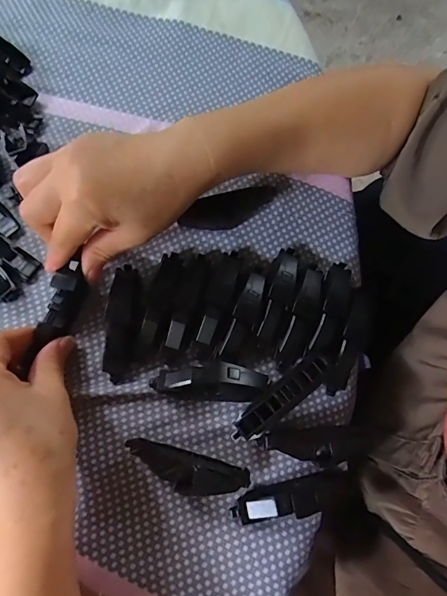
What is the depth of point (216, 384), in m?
0.264
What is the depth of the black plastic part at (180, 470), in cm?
25.8
